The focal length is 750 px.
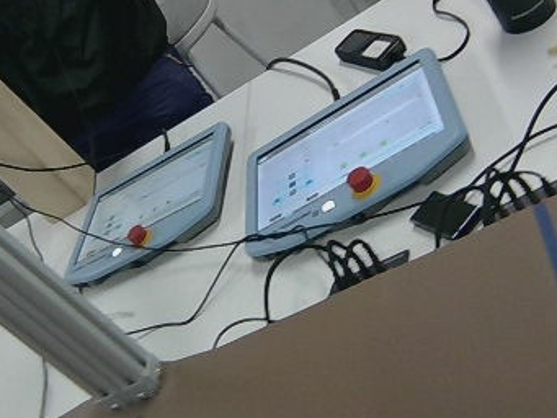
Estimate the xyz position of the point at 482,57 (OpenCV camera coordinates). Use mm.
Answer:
(255, -189, 943)

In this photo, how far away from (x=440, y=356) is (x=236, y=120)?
0.759m

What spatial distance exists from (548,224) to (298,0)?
6.802 feet

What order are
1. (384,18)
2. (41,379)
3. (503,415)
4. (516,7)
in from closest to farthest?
(503,415) → (516,7) → (41,379) → (384,18)

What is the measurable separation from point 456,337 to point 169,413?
27.8 cm

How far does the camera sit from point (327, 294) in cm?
83.4

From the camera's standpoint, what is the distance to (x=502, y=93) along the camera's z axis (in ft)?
2.874

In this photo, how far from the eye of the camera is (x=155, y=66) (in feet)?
5.373

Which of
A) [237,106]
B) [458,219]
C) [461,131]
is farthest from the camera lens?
[237,106]

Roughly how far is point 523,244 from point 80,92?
3.882 feet

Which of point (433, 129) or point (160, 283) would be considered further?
point (160, 283)

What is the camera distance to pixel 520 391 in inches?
19.77

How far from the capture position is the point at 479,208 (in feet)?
2.505

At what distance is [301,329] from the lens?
66.3cm

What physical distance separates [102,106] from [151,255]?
629mm

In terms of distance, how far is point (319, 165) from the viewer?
956 millimetres

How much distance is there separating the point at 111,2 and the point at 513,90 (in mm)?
962

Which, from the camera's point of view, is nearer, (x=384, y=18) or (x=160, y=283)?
(x=160, y=283)

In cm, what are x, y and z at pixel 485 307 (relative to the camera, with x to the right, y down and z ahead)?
(14.9, 7.1, 56.0)

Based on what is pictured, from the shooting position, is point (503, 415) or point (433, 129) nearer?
point (503, 415)

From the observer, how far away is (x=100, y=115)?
1622 millimetres

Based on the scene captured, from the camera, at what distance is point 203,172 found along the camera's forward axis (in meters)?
1.135

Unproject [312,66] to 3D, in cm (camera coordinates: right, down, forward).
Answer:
(5.5, -23.1, 120.7)
